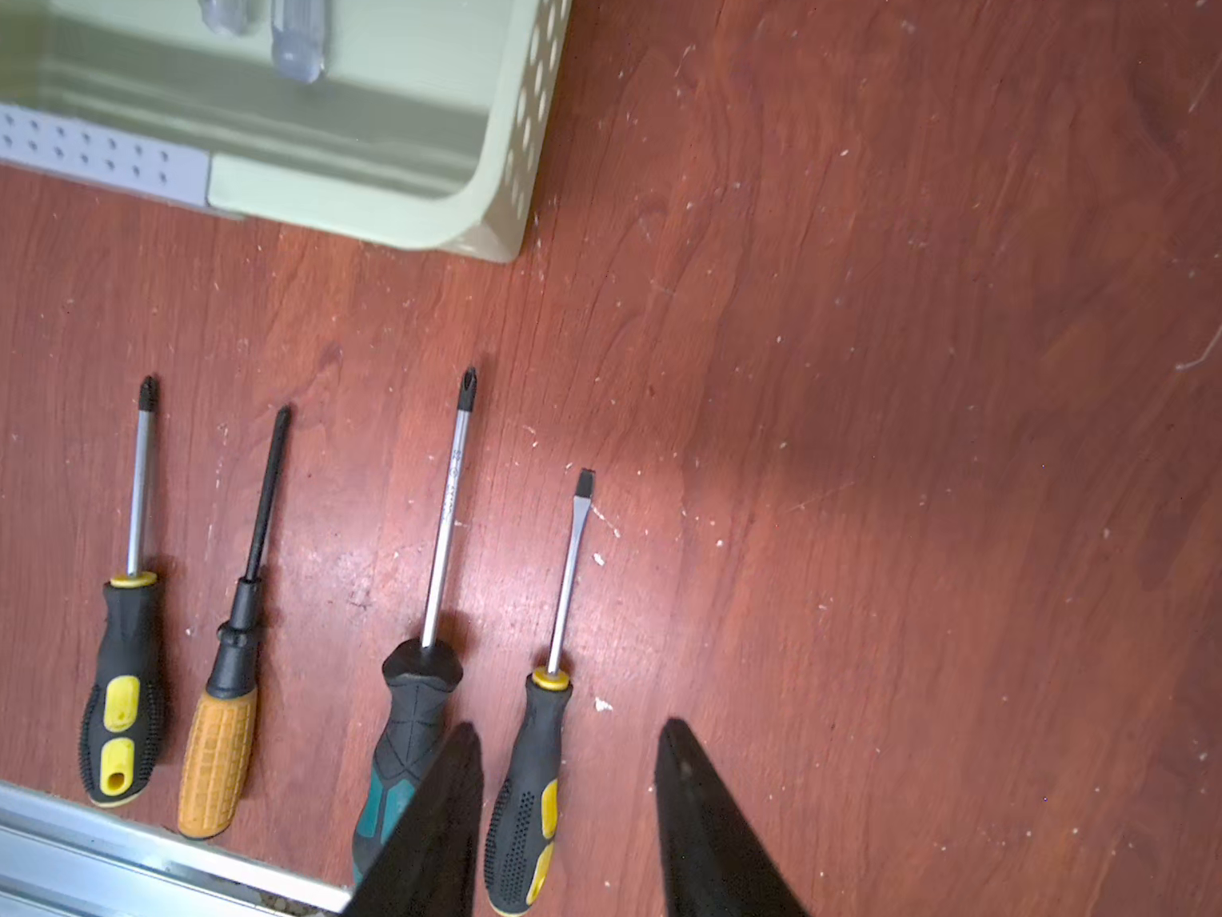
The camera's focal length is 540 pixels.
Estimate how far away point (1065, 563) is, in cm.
19.9
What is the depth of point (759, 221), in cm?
19.4
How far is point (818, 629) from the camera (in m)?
0.207
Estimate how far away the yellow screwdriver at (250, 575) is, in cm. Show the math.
Physical size ≈ 16.0 cm
Endpoints: (201, 839), (282, 407)
Apparent size = √((282 − 201)² + (839 − 407)²) = 440 px
Distance from the camera = focal length × physical size / apparent size = 540 × 16.0 / 440 = 19.6 cm
